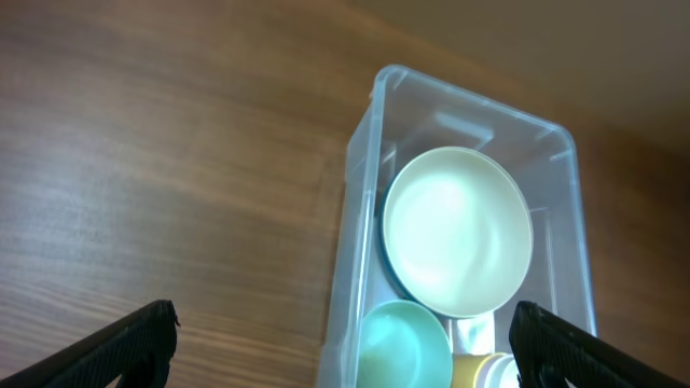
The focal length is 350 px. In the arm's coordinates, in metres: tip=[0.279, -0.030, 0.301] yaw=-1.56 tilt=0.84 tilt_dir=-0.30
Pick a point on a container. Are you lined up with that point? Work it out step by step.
Container: at (425, 114)
Going straight down, the gripper lands at: (249, 315)
Gap right in the image ≈ 0.181 m
Gap up in the image ≈ 0.236 m
Image right, in the arm's axes = (cos(yaw), sin(yaw)) = (cos(-1.56), sin(-1.56)) = (0.011, -1.000)
Image up, in the arm's axes = (-sin(yaw), cos(yaw)) = (1.000, 0.011)
Move = gap right × image right + gap up × image up = 0.181 × (0.011, -1.000) + 0.236 × (1.000, 0.011) = (0.238, -0.178) m
Goal = tip + move = (0.279, -0.030) + (0.238, -0.178) = (0.517, -0.208) m
Distance to move = √(0.238² + (-0.178)²) = 0.297 m
Lined up (within 0.02 m)? 0.297 ≥ 0.02, so no
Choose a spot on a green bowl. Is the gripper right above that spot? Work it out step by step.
Green bowl: at (405, 357)
Going straight down, the gripper lands at: (249, 315)
Gap right in the image ≈ 0.176 m
Gap up in the image ≈ -0.044 m
Image right, in the arm's axes = (cos(yaw), sin(yaw)) = (cos(-1.56), sin(-1.56)) = (0.011, -1.000)
Image up, in the arm's axes = (-sin(yaw), cos(yaw)) = (1.000, 0.011)
Move = gap right × image right + gap up × image up = 0.176 × (0.011, -1.000) + (-0.044) × (1.000, 0.011) = (-0.042, -0.176) m
Goal = tip + move = (0.279, -0.030) + (-0.042, -0.176) = (0.237, -0.206) m
Distance to move = √((-0.042)² + (-0.176)²) = 0.181 m
Lined up (within 0.02 m)? 0.181 ≥ 0.02, so no
